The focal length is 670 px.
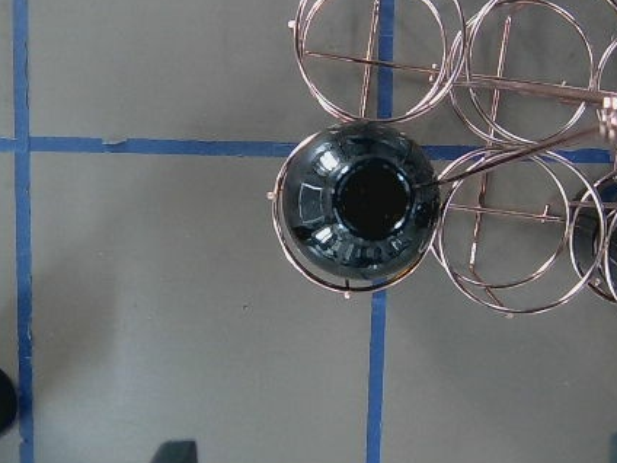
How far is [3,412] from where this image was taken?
18.56 inches

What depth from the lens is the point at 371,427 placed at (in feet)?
1.572

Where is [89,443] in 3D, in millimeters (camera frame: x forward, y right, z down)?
(494, -154, 149)

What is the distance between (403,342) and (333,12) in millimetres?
230

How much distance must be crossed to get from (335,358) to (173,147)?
7.19 inches

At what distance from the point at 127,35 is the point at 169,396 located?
249mm

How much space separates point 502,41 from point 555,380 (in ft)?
0.778

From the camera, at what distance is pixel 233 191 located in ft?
1.514

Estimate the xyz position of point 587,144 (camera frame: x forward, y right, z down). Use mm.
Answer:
(442, 189, -59)

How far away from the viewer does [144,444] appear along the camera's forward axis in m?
0.492

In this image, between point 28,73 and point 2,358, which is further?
point 2,358

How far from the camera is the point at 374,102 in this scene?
44.8cm

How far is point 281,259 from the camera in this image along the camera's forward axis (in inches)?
18.36

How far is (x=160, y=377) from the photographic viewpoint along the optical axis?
48.4 cm

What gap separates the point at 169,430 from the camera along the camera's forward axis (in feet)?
1.604

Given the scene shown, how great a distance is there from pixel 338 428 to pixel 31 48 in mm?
333

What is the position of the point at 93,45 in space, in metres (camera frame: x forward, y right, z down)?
(0.453, -0.143, -0.124)

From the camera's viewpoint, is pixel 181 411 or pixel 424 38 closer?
pixel 424 38

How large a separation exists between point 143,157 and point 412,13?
0.205 m

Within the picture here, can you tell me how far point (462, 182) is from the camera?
0.443 metres

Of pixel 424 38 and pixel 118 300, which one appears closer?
pixel 424 38
